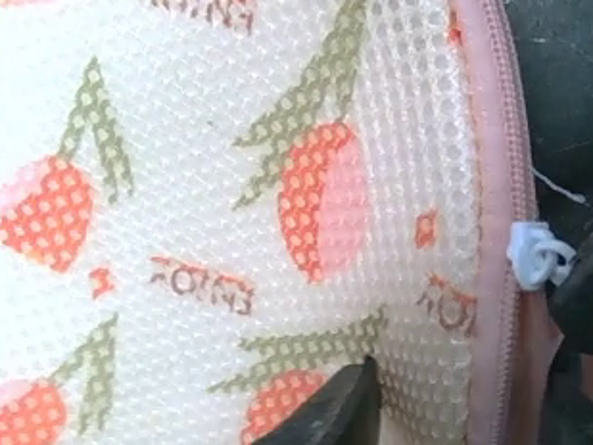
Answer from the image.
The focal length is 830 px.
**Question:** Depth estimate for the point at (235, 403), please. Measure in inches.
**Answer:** Its depth is about 6.5 inches.

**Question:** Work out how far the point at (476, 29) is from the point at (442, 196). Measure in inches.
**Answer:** approx 1.1 inches

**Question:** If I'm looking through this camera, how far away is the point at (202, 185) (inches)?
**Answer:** That's 6.5 inches.

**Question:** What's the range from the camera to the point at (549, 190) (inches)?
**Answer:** Around 7.4 inches.

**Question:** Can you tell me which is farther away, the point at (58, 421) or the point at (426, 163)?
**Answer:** Farther: the point at (58, 421)

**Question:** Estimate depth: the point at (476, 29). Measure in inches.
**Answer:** Somewhere near 5.3 inches.

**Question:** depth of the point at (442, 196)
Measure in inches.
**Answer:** Looks like 5.5 inches.

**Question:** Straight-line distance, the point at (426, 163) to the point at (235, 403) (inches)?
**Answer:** They're about 2.4 inches apart.

